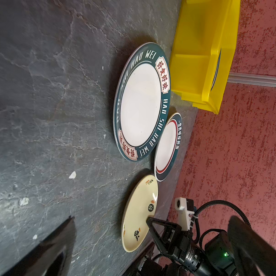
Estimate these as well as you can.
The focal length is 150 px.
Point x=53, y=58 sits 13.9 centimetres from the camera.
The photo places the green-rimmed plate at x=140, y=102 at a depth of 26.4 centimetres.
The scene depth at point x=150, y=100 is 29.1 centimetres.
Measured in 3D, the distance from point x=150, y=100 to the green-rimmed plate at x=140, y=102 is 3.4 centimetres.
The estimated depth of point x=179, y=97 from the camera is 45.2 centimetres.
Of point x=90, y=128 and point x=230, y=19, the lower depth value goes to point x=90, y=128.
